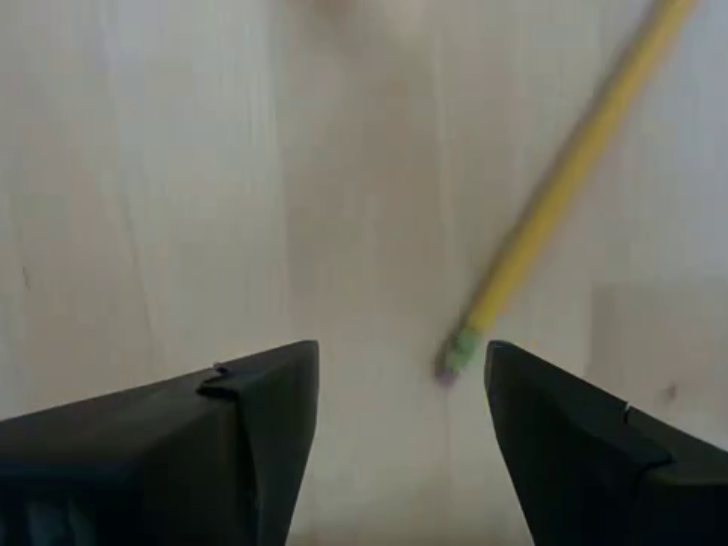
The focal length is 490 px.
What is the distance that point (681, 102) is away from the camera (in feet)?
0.494

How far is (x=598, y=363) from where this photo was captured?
0.543 feet

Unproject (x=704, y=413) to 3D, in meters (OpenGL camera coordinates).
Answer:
(0.117, -0.048, -0.172)

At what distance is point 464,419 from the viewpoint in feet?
0.544

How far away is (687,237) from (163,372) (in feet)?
0.570

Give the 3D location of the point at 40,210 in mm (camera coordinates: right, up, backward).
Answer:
(-99, 19, -145)

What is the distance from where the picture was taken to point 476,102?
14.7 centimetres

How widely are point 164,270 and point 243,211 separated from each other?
0.102ft

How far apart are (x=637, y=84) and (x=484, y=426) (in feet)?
0.382

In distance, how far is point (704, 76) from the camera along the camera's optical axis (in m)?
0.150

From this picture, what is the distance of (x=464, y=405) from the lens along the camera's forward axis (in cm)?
16.5

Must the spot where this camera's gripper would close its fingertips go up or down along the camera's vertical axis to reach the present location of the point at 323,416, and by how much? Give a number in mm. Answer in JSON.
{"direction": "down", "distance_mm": 28}

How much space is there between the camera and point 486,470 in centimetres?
17.0

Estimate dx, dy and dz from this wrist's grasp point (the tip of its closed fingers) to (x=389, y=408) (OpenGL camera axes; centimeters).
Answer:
(0.3, -2.5, -5.4)

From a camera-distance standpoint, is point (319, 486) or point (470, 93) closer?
point (470, 93)

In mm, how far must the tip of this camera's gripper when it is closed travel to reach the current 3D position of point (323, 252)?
53

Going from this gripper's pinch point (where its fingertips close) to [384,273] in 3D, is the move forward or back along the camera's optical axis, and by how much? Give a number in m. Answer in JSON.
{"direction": "forward", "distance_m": 0.045}

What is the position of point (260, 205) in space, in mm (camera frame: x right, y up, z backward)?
(-32, 21, -148)

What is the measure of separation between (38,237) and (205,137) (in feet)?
0.199

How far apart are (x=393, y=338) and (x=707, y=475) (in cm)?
11.0

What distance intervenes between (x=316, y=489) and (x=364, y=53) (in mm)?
142

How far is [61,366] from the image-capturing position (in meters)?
0.154

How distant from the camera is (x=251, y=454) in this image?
0.203 ft

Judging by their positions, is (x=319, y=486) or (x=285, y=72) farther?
(x=319, y=486)
